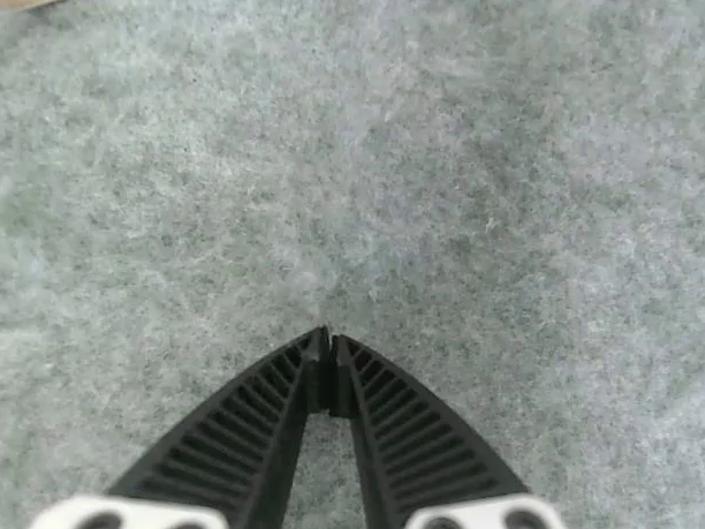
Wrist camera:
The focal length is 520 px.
Depth of the spot at (341, 120) from the viewer (cm)?
Answer:
13.8
Need the camera-distance difference: the spot at (342, 134) minus the spot at (214, 520). I need it in cm.
Answer:
6.7
what's the real distance the spot at (229, 91) to the spot at (341, 120)
I need it in cm.
Answer:
3.0
From the camera, how far is the spot at (229, 91) (cm)?
Answer:
13.7
How far off is the spot at (574, 333) from whoever took this picture (cm)?
Answer:
13.6
The spot at (385, 284) is how far from the camera (cm)?
Answer:
13.5
